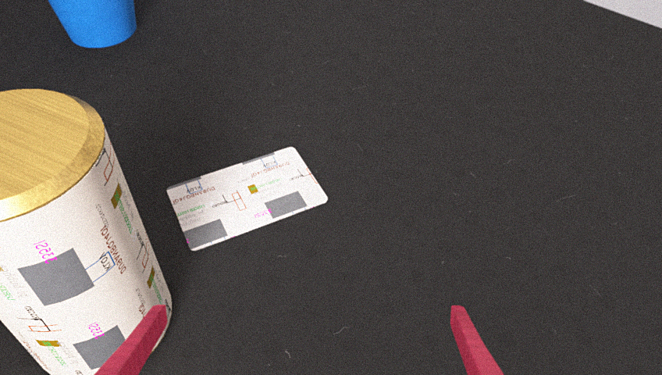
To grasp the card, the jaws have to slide left.
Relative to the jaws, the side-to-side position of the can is 8.3 centimetres to the left.
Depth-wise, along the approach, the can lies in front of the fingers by 3.7 centimetres.
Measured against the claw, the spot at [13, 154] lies left.
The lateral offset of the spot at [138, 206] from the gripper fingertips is 11.3 centimetres to the left.
